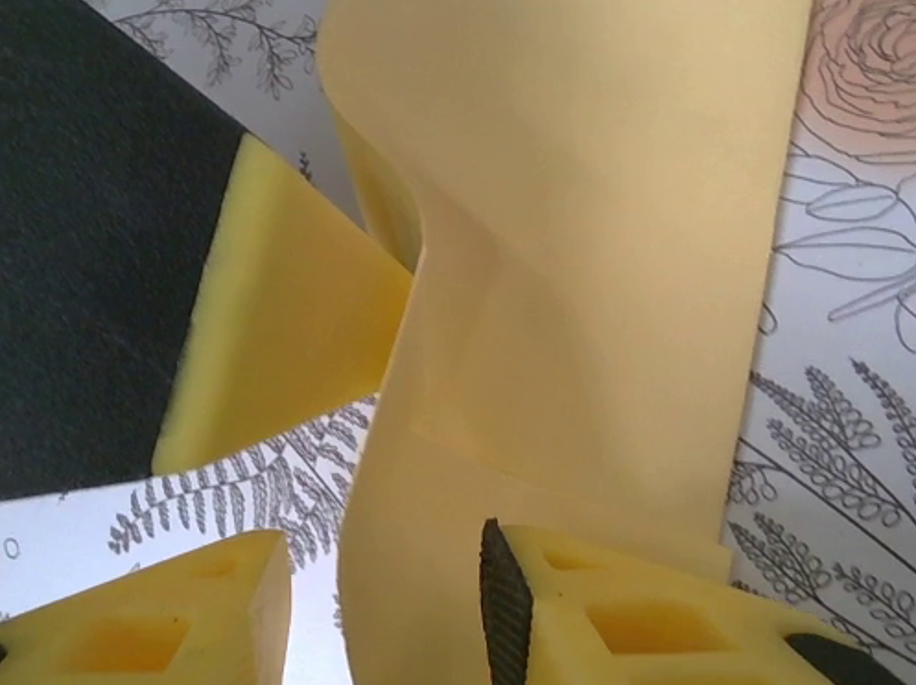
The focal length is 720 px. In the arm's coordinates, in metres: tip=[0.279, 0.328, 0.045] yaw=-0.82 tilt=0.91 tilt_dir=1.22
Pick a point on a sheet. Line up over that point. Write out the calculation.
Sheet: pixel (598, 214)
Where the gripper would land: (483, 554)
Error right in the image ≈ 0.026 m
Error up in the image ≈ 0.055 m
Image right, in the arm's axes = (cos(yaw), sin(yaw)) = (cos(-0.82), sin(-0.82)) = (0.682, -0.731)
Image up, in the arm's axes = (-sin(yaw), cos(yaw)) = (0.731, 0.682)
Move = error right × image right + error up × image up = 0.026 × (0.682, -0.731) + 0.055 × (0.731, 0.682) = (0.058, 0.019) m
Target = tip + move = (0.279, 0.328) + (0.058, 0.019) = (0.337, 0.347) m
Distance to move = √(0.058² + 0.019²) = 0.061 m
Lined up to begin with (within 0.02 m)? 0.061 ≥ 0.02, so no
